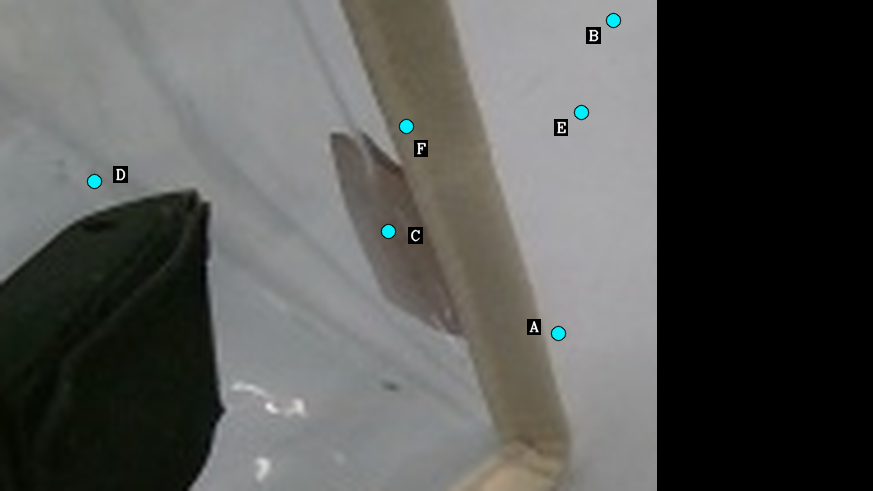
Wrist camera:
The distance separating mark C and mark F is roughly 2.7 centimetres.
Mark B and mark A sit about 10.2 centimetres from each other.
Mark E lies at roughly 21.8 centimetres from the camera.
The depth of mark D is 24.2 centimetres.
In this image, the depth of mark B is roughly 24.2 centimetres.
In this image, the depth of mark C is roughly 14.1 centimetres.
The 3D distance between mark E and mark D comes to 11.2 centimetres.
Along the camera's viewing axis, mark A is 17.6 centimetres out.
